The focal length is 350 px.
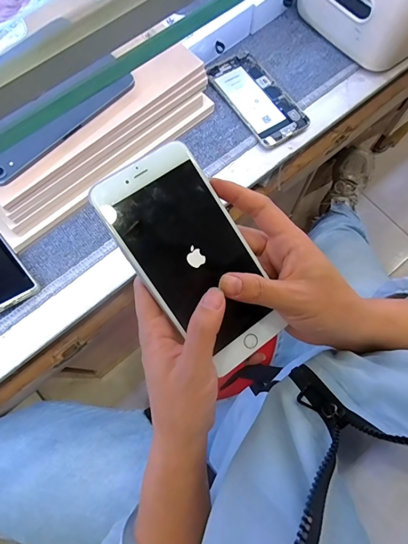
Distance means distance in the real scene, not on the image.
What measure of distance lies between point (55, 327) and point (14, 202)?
145mm

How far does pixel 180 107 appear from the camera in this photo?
0.433m

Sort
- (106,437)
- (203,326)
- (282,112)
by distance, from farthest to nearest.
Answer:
(282,112), (106,437), (203,326)

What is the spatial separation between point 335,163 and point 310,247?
917 mm

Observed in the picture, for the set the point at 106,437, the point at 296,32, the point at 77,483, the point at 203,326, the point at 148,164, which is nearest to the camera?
the point at 203,326

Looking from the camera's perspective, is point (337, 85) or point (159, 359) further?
point (337, 85)

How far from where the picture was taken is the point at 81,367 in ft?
2.412

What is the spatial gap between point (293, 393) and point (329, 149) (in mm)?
468

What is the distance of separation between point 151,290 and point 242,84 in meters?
0.386

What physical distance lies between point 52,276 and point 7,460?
21.7cm

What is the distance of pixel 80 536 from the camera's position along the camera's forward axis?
1.186 ft

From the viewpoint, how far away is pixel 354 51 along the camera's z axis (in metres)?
0.493

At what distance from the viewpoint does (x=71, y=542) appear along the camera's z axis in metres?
0.365

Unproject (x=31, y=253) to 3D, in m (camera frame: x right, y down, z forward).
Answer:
(-0.209, -0.022, 0.419)

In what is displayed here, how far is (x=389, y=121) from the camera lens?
102.7 centimetres

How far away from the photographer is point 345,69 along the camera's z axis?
19.72 inches

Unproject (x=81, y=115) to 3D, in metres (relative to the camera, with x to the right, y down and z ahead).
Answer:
(-0.133, -0.169, 0.375)

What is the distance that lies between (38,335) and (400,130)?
131.0cm

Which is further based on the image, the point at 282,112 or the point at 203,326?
the point at 282,112

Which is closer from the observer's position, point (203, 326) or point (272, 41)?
point (203, 326)

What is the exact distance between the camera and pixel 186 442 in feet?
0.700

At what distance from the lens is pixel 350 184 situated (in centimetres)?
97.3

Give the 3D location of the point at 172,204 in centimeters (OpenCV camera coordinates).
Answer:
(-2.2, -4.6, 23.7)
